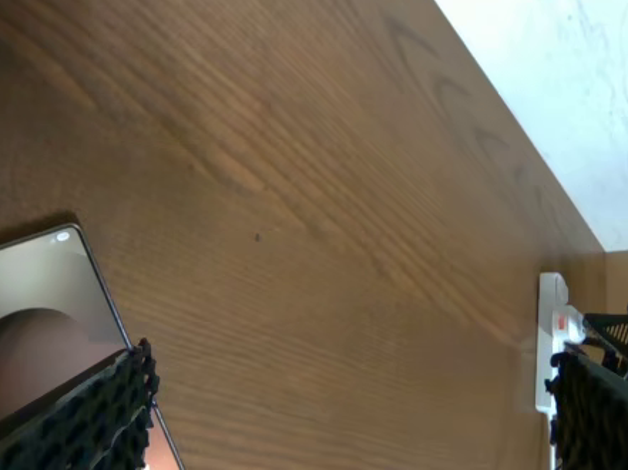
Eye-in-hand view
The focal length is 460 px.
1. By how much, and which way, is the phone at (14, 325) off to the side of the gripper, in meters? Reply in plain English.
To line the gripper up with the phone at (14, 325), it needs to move 0.150 m to the left.
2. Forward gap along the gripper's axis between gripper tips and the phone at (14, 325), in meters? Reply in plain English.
Along where the gripper points, the separation between its tips and the phone at (14, 325) is 0.085 m.
